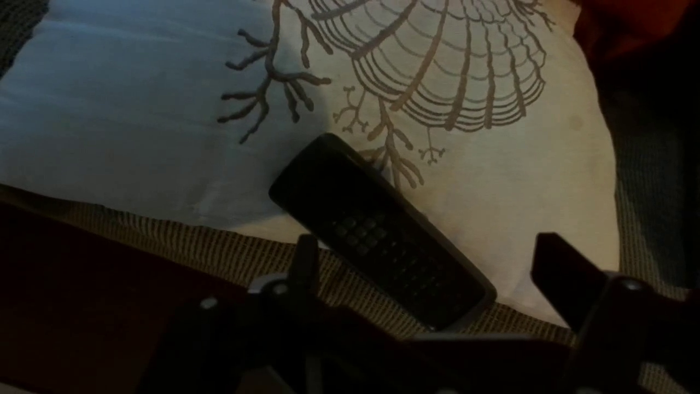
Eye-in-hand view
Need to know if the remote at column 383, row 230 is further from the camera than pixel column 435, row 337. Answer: Yes
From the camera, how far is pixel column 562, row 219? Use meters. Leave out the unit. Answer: 0.269
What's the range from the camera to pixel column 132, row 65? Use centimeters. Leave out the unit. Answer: 21.6
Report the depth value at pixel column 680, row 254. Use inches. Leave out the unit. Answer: 17.2
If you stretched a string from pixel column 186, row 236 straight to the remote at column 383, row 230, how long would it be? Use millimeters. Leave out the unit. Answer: 179
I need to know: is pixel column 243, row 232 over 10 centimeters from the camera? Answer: Yes
